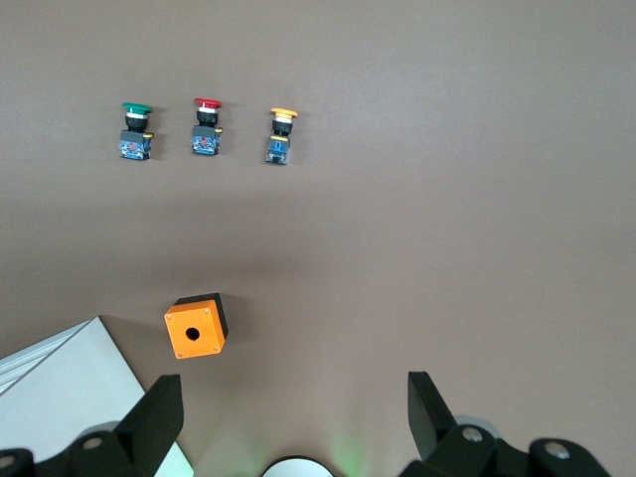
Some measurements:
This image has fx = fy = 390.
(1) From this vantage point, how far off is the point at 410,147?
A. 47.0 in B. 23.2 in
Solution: B.
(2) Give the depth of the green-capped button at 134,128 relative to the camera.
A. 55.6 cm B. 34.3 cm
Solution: A.
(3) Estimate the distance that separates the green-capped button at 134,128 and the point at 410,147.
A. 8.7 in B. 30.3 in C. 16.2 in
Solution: C.
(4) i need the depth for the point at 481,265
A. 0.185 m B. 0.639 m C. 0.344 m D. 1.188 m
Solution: B.
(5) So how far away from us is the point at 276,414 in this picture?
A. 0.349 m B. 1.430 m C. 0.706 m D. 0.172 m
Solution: C.
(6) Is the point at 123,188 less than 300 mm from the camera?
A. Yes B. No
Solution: B.
